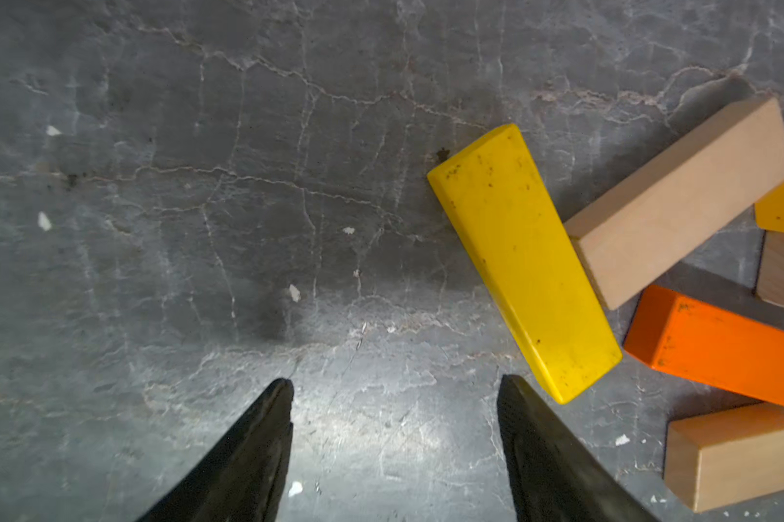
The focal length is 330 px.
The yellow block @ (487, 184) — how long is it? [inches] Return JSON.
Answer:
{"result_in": 3.6}
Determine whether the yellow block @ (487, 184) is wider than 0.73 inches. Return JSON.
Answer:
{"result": true}
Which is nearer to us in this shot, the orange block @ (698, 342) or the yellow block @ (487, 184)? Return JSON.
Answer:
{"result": "yellow block"}
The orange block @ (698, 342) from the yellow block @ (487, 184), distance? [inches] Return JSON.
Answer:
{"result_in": 4.2}
